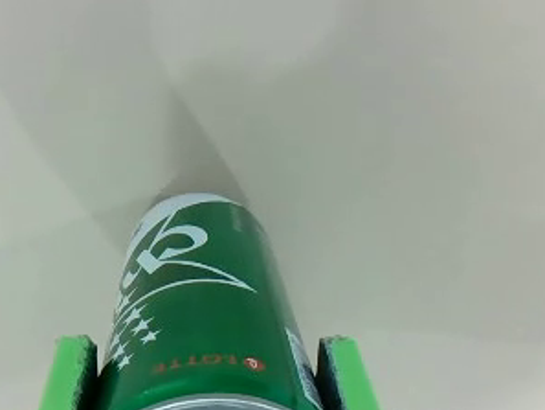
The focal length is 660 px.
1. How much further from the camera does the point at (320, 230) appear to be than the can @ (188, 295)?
12 cm.
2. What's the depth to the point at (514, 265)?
28 cm.
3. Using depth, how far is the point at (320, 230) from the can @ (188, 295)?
12 cm.
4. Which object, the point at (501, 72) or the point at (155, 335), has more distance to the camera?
The point at (501, 72).
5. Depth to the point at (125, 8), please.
23 cm.
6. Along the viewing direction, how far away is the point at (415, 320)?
28 cm.
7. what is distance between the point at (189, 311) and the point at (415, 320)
16 cm.
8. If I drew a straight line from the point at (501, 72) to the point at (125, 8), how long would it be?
15 cm.
